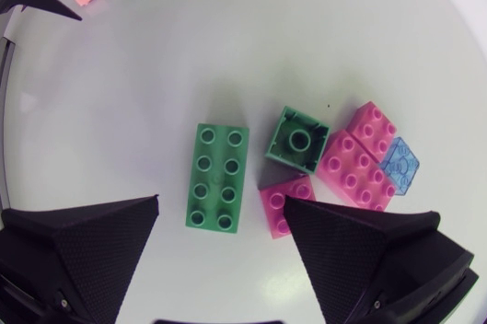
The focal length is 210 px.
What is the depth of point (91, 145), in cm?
15.2
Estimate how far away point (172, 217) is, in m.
0.138
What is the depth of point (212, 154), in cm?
12.2
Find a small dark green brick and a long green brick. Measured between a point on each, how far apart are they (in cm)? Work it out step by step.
Small dark green brick: at (296, 141), depth ≈ 12.3 cm
Long green brick: at (218, 178), depth ≈ 12.0 cm
Offset in the image plane ≈ 5.2 cm
Depth offset = 12.3 − 12.0 = 0.3 cm
Distance = √(offset in the image plane² + depth offset²) = √(5.2² + 0.3²) = 5.2 cm
